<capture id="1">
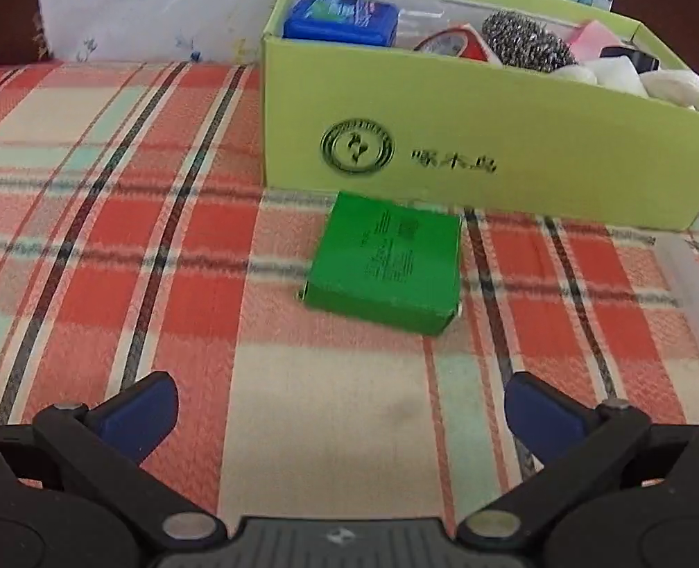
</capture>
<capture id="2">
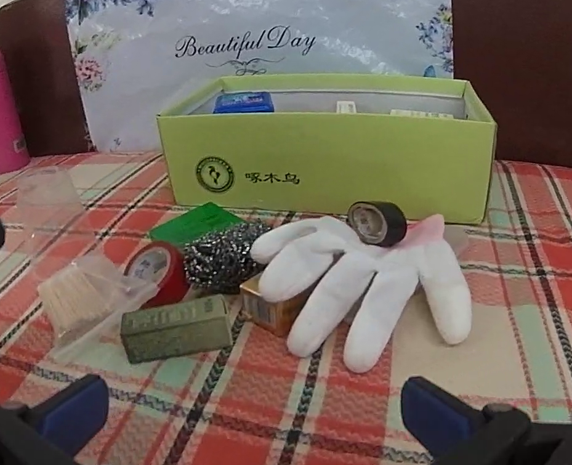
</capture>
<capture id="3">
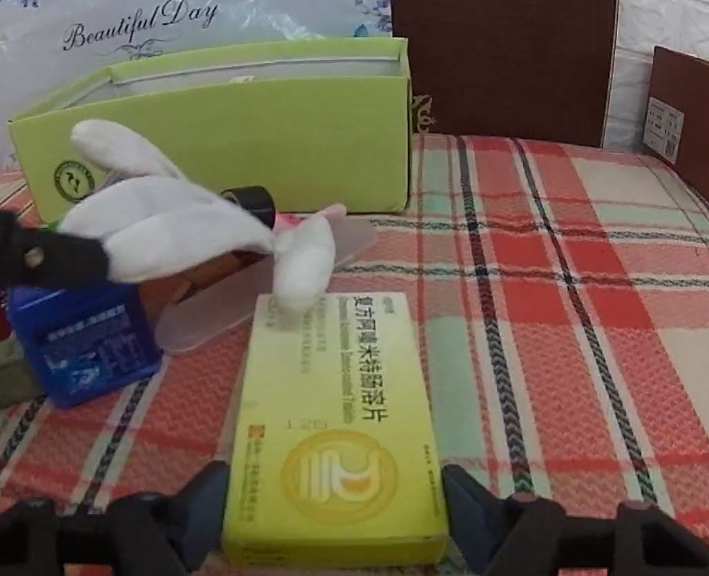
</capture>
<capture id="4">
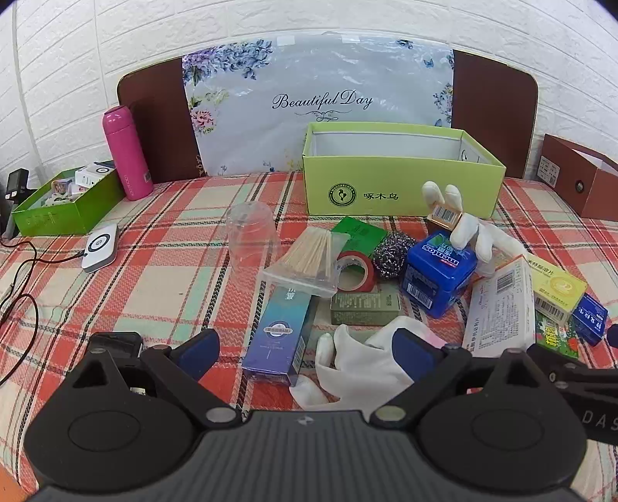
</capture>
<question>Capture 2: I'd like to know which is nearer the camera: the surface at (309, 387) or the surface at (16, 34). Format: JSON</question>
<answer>{"estimate": "surface at (309, 387)"}</answer>
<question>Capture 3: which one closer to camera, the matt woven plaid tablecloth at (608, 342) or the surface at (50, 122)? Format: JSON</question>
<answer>{"estimate": "matt woven plaid tablecloth at (608, 342)"}</answer>
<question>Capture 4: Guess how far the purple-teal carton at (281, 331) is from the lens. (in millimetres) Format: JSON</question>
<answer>{"estimate_mm": 232}</answer>
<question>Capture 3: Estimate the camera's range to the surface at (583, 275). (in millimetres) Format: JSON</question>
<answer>{"estimate_mm": 272}</answer>
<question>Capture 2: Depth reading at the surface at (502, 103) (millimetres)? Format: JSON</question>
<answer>{"estimate_mm": 474}</answer>
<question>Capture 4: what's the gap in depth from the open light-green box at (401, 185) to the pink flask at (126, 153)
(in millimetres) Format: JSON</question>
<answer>{"estimate_mm": 101}</answer>
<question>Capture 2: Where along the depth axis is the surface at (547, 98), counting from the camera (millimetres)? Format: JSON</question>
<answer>{"estimate_mm": 456}</answer>
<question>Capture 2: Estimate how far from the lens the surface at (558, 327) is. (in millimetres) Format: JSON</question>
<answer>{"estimate_mm": 251}</answer>
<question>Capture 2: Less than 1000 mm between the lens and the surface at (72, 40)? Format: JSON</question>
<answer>{"estimate": true}</answer>
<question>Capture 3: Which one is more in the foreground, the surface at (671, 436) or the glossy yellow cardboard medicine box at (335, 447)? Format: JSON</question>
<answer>{"estimate": "glossy yellow cardboard medicine box at (335, 447)"}</answer>
